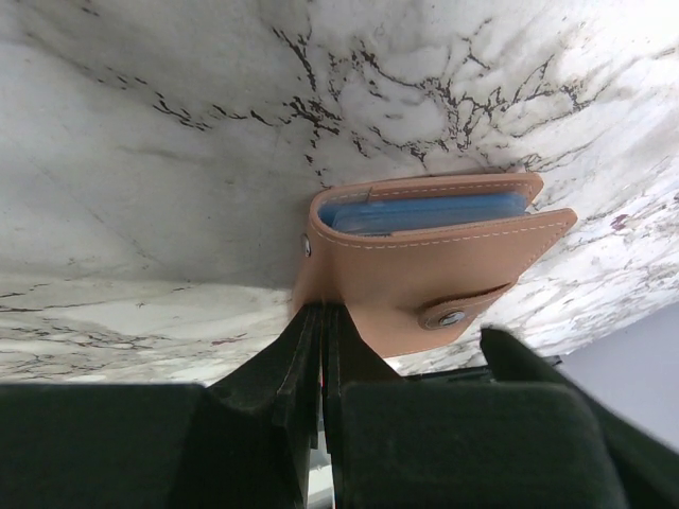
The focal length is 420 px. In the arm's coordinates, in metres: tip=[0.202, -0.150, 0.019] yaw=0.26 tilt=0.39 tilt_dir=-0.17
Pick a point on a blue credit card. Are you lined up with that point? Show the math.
Blue credit card: pixel (376, 217)
Going straight down, the gripper lands at: (313, 284)
Error right in the picture ≈ 0.018 m
Error up in the picture ≈ 0.044 m
Picture right, in the arm's axes = (cos(yaw), sin(yaw)) = (cos(0.26), sin(0.26)) = (0.966, 0.257)
Picture up, in the arm's axes = (-sin(yaw), cos(yaw)) = (-0.257, 0.966)
Move = error right × picture right + error up × picture up = 0.018 × (0.966, 0.257) + 0.044 × (-0.257, 0.966) = (0.006, 0.047) m
New position = tip + move = (0.202, -0.150) + (0.006, 0.047) = (0.208, -0.103) m
Distance to move = √(0.006² + 0.047²) = 0.047 m
Lined up (within 0.02 m)? 0.047 ≥ 0.02, so no
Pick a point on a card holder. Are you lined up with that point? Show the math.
Card holder: pixel (414, 286)
Going straight down, the gripper lands at: (313, 284)
Error right in the picture ≈ 0.028 m
Error up in the picture ≈ 0.019 m
Picture right, in the arm's axes = (cos(yaw), sin(yaw)) = (cos(0.26), sin(0.26)) = (0.966, 0.257)
Picture up, in the arm's axes = (-sin(yaw), cos(yaw)) = (-0.257, 0.966)
Move = error right × picture right + error up × picture up = 0.028 × (0.966, 0.257) + 0.019 × (-0.257, 0.966) = (0.022, 0.026) m
New position = tip + move = (0.202, -0.150) + (0.022, 0.026) = (0.224, -0.124) m
Distance to move = √(0.022² + 0.026²) = 0.034 m
Lined up (within 0.02 m)? 0.034 ≥ 0.02, so no
